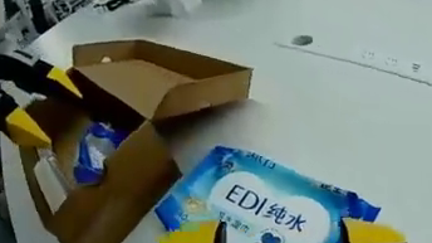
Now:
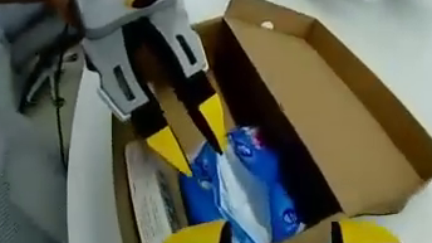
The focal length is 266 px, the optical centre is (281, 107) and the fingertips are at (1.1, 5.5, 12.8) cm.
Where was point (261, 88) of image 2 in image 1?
[103, 93]
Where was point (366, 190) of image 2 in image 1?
[160, 102]
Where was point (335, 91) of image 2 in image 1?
[159, 76]
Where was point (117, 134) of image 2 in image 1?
[25, 162]
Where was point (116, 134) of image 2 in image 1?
[24, 162]
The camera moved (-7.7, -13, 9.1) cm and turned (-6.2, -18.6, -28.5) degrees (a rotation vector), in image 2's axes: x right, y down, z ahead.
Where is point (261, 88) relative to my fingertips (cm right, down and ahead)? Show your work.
Match in image 1: (103, 93)
Lens distortion: too large to triangulate
Estimated depth ≈ 26.4 cm
Right of the camera = (x - centre x) * depth / focal length = (261 - 281) * 26.4 / 266 = -2.0 cm
Down from the camera = (y - centre y) * depth / focal length = (88 - 107) * 26.4 / 266 = -1.9 cm
From the fingertips = (right, down, depth) - fingertips = (-2.0, -1.9, 26.4) - (1.1, 5.5, 12.8) = (-3.1, -7.4, 13.6) cm
Would the fingertips close on that exact spot? no
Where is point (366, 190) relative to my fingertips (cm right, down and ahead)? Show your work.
Match in image 1: (160, 102)
Lens distortion: too large to triangulate
Estimated depth ≈ 19.8 cm
Right of the camera ≈ 6.8 cm
Down from the camera ≈ 6.6 cm
From the fingertips = (right, down, depth) - fingertips = (6.8, 6.6, 19.8) - (1.1, 5.5, 12.8) = (5.7, 1.1, 7.0) cm
Would the fingertips close on that exact spot? no
